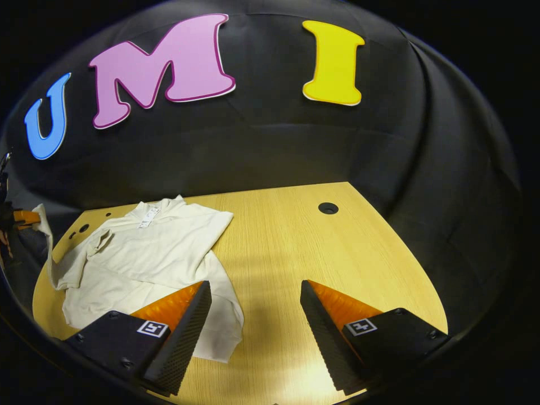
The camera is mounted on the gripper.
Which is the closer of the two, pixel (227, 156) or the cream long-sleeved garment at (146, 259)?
The cream long-sleeved garment at (146, 259).
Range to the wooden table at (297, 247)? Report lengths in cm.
Approximately 36.1 centimeters.
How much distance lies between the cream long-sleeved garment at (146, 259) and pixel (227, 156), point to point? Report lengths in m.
Approximately 0.352 meters.
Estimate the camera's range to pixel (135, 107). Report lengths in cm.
Approximately 27.7 centimeters.
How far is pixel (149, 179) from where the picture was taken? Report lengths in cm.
Approximately 45.3 centimeters.
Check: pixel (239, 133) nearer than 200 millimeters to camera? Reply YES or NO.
NO.
